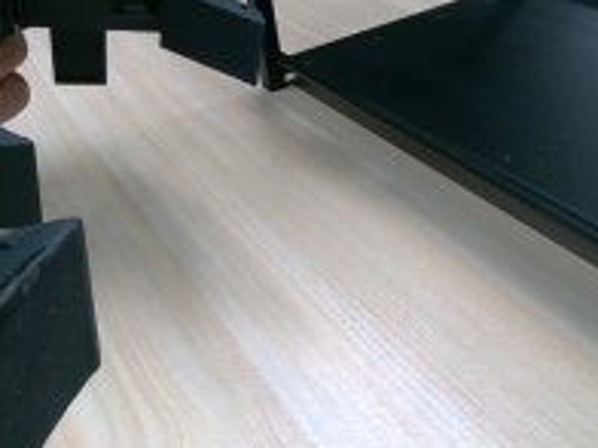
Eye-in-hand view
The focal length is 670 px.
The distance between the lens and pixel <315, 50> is 400 mm.
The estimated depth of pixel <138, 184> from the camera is 324 mm.
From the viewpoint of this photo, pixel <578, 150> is 286 mm away.
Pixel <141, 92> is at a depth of 404 mm.
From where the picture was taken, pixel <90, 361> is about 94 mm away.
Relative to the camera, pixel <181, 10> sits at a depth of 228 mm.
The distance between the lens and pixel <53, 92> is 419 mm.
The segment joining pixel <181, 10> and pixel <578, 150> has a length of 179 mm.
